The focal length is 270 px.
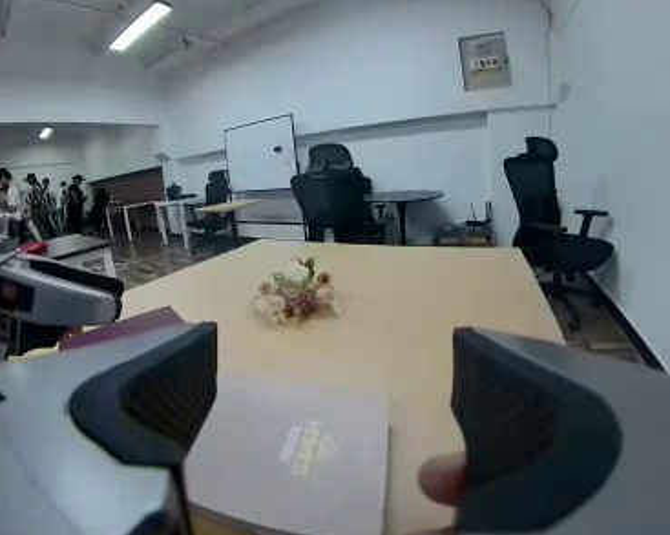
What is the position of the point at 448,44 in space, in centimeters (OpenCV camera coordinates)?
(112.0, -205.3, 194.8)

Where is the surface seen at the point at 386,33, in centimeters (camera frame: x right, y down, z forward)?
(55.0, -234.4, 212.8)

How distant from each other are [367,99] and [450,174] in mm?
1170

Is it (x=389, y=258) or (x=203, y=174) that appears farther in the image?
(x=203, y=174)

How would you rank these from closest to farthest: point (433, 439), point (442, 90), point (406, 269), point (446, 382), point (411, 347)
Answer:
point (433, 439), point (446, 382), point (411, 347), point (406, 269), point (442, 90)

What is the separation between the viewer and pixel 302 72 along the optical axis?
2.66m

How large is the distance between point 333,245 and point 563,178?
249.3 cm

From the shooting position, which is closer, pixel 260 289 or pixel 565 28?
pixel 260 289

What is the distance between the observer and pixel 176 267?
3.20 m

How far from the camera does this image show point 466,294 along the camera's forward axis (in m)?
0.57

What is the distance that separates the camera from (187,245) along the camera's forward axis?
3945 millimetres

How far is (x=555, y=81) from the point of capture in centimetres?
166.8

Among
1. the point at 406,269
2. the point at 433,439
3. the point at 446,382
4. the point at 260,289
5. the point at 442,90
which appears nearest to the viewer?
the point at 433,439

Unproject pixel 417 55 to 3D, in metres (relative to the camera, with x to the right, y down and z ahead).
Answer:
(0.838, -2.028, 2.111)

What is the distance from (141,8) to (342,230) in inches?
146.98

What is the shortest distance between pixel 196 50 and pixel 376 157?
336.4 centimetres

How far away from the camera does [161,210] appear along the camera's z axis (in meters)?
4.34

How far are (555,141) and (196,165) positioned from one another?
193.14 inches

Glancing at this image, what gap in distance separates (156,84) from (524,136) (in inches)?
219.25

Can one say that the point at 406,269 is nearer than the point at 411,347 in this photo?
No

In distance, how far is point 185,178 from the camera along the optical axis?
427.8 cm

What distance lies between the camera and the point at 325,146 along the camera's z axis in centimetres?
163.2

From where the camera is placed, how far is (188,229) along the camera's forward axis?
4.34m
